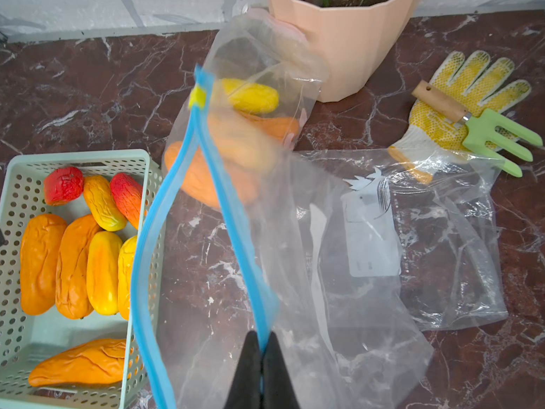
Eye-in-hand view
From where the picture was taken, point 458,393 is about 32.8 centimeters away.
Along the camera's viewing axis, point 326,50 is 29.3 centimeters out.
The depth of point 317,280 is 36.8 centimeters.
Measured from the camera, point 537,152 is 37.6 centimeters away.
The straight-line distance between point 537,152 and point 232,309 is 51.2 centimeters.
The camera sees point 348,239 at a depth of 37.5 centimeters.
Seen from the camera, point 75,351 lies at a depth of 33.6 centimeters.
